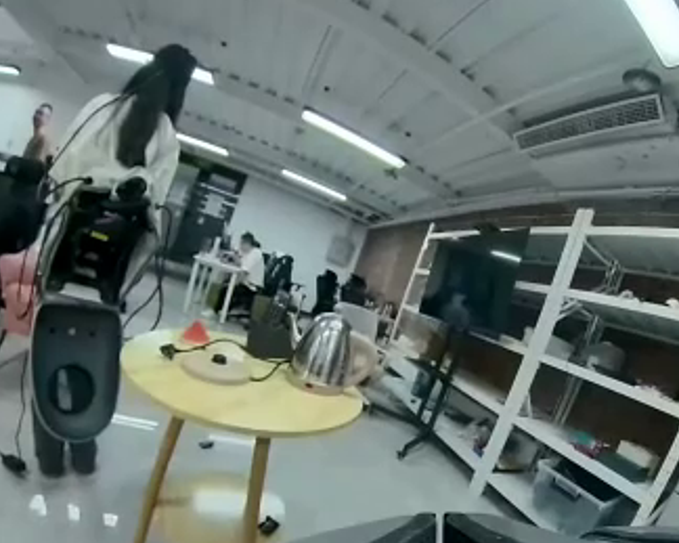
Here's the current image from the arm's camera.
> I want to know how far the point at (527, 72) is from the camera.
1.97 metres.
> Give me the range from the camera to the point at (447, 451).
2.12 metres.
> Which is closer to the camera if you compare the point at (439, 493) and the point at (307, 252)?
The point at (439, 493).
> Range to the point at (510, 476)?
1.51 metres.
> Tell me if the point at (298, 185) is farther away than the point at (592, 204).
Yes.
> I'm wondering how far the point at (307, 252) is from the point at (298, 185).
1.30 metres.
